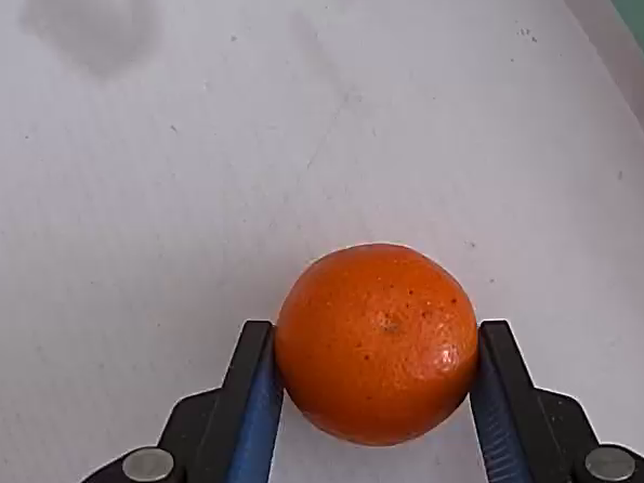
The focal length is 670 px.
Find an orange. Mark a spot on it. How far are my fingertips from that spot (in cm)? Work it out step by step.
Where the fingertips would meet: pixel (375, 354), depth ≈ 12.9 cm
Orange: pixel (375, 327), depth ≈ 10.6 cm
Ahead = object depth − fingertip depth = 10.6 − 12.9 = -2.3 cm
Right of the fingertips ≈ 0.0 cm
Down from the fingertips ≈ -1.1 cm
Straight-line distance = √(ahead² + right² + down²) = √((-2.3)² + 0.0² + (-1.1)²) = 2.5 cm
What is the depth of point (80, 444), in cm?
13.0
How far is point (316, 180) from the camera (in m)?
0.143
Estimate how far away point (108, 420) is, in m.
0.132
